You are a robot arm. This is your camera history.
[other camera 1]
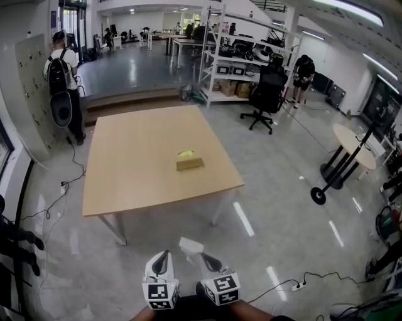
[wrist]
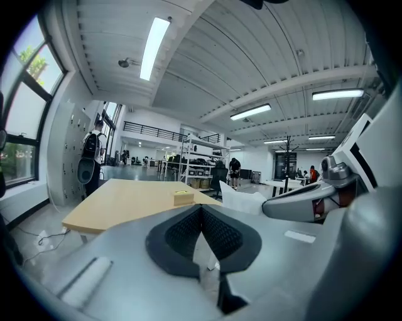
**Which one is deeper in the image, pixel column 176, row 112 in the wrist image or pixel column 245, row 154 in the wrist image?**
pixel column 245, row 154 in the wrist image

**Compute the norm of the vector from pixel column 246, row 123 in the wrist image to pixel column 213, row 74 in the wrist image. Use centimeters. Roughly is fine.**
249 cm

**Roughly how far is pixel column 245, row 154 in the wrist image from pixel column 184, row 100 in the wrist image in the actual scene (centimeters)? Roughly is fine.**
481 cm

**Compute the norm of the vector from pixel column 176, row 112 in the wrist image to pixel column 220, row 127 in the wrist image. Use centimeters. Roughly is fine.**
208 cm

